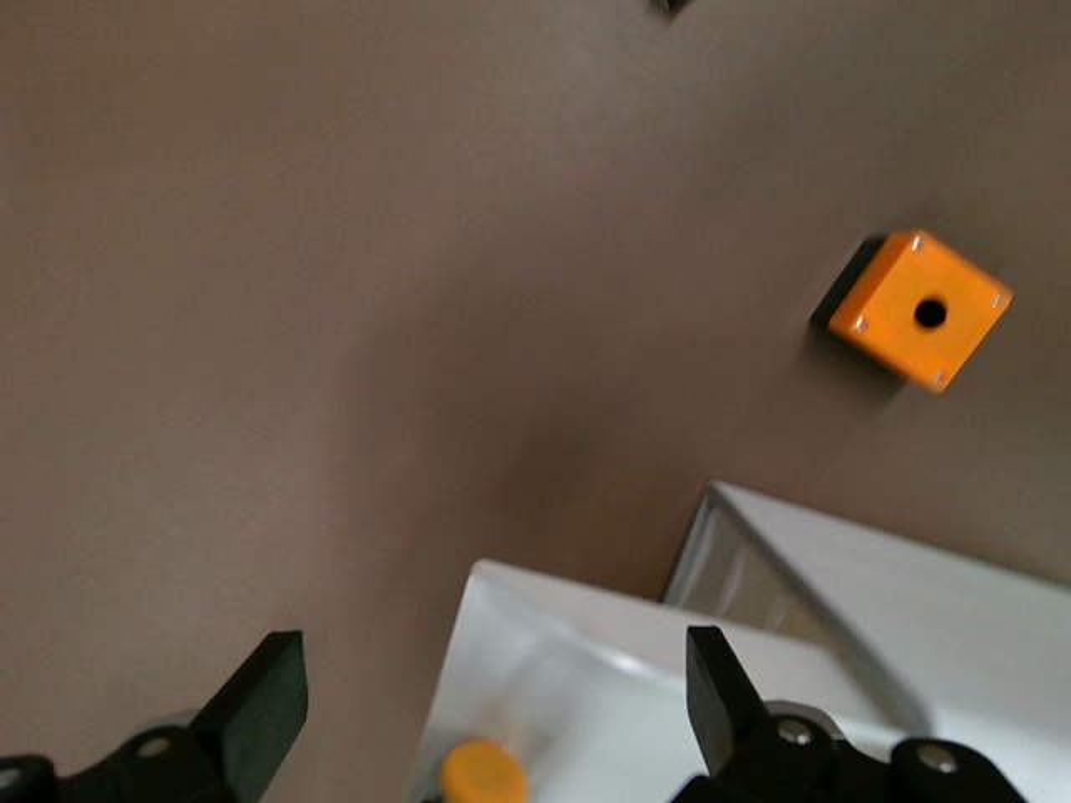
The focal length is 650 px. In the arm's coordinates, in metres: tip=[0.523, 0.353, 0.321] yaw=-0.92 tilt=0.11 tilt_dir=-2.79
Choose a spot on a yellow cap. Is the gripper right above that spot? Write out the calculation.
Yellow cap: at (481, 773)
Spot straight below the gripper: (534, 388)
Error right in the picture: about -0.018 m
Error up in the picture: about -0.119 m
Picture right, in the arm's axes = (cos(yaw), sin(yaw)) = (cos(-0.92), sin(-0.92)) = (0.606, -0.796)
Picture up, in the arm's axes = (-sin(yaw), cos(yaw)) = (0.796, 0.606)
Move = error right * picture right + error up * picture up = -0.018 * (0.606, -0.796) + (-0.119) * (0.796, 0.606) = (-0.106, -0.058) m
Goal = tip + move = (0.523, 0.353) + (-0.106, -0.058) = (0.417, 0.295) m
Distance to move = sqrt((-0.106)^2 + (-0.058)^2) = 0.121 m
Lined up (within 0.02 m)? 0.121 >= 0.02, so no
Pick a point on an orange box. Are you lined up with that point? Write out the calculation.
Orange box: at (921, 308)
Spot straight below the gripper: (534, 388)
Error right in the picture: about 0.252 m
Error up in the picture: about 0.060 m
Picture right, in the arm's axes = (cos(yaw), sin(yaw)) = (cos(-0.92), sin(-0.92)) = (0.606, -0.796)
Picture up, in the arm's axes = (-sin(yaw), cos(yaw)) = (0.796, 0.606)
Move = error right * picture right + error up * picture up = 0.252 * (0.606, -0.796) + 0.060 * (0.796, 0.606) = (0.200, -0.164) m
Goal = tip + move = (0.523, 0.353) + (0.200, -0.164) = (0.723, 0.189) m
Distance to move = sqrt(0.200^2 + (-0.164)^2) = 0.259 m
Lined up (within 0.02 m)? 0.259 >= 0.02, so no
